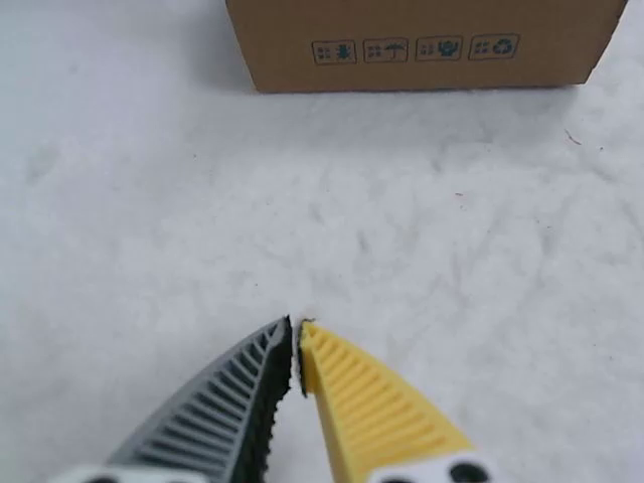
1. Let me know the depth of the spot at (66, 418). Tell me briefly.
Maybe 171 millimeters.
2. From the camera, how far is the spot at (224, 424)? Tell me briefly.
Estimated at 90 millimeters.
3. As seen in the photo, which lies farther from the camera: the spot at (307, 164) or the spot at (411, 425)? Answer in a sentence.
I'd go with the spot at (307, 164).
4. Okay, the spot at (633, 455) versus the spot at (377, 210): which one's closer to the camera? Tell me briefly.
The spot at (633, 455), I think.
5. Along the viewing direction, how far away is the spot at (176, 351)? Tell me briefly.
Roughly 183 millimeters from the viewpoint.
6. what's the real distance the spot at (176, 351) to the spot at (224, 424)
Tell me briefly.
101 millimeters or so.
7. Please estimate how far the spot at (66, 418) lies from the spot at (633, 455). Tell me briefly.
Around 199 millimeters.
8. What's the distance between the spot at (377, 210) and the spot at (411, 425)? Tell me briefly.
Close to 124 millimeters.
